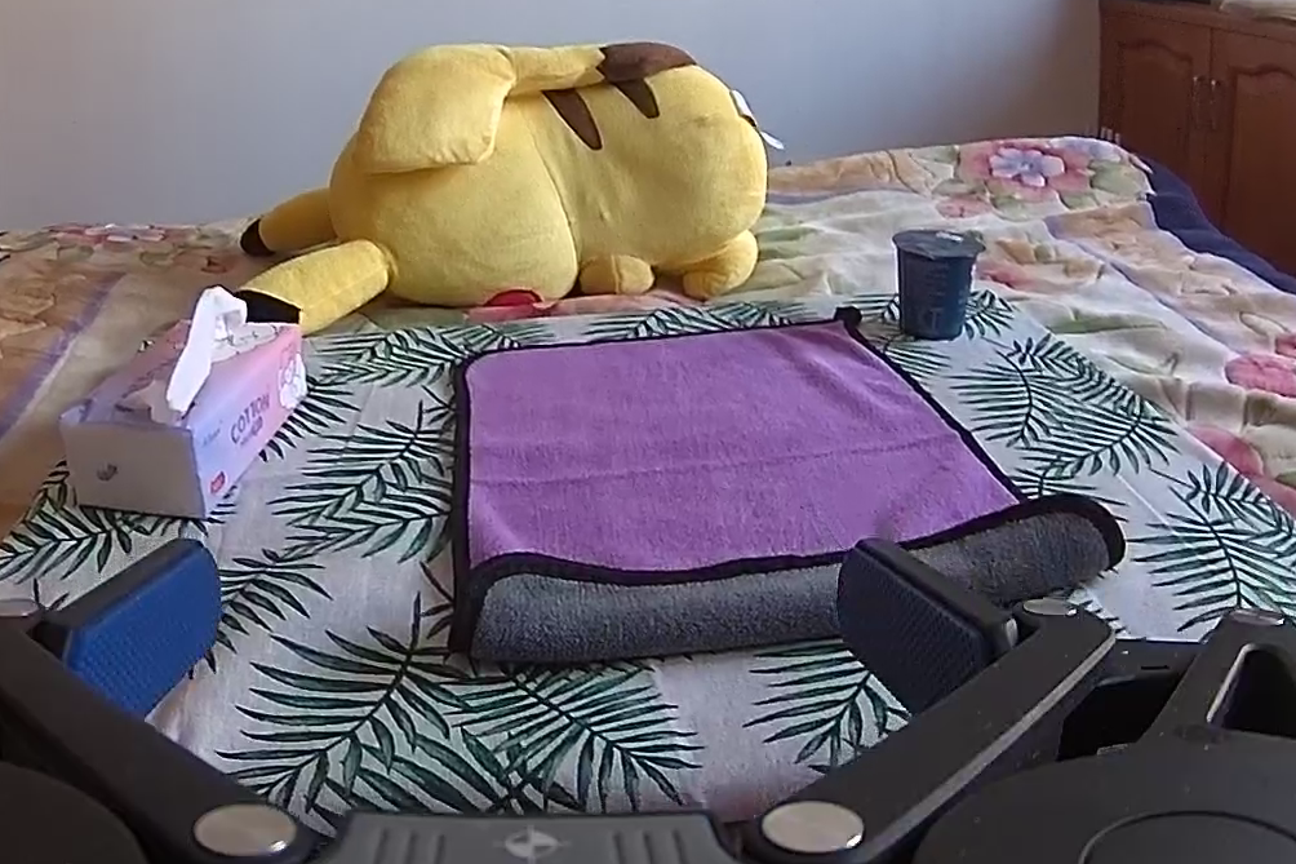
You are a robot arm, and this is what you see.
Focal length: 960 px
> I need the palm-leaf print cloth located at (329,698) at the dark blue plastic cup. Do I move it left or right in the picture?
Right
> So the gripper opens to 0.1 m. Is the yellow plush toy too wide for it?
Yes
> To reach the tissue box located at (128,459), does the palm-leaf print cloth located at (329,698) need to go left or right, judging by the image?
Left
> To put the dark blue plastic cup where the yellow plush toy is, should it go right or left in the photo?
Left
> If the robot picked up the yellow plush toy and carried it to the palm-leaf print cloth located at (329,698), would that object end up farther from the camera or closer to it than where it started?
Closer
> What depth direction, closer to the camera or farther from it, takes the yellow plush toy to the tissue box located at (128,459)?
Closer
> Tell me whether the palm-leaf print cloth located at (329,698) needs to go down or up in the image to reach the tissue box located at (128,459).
Up
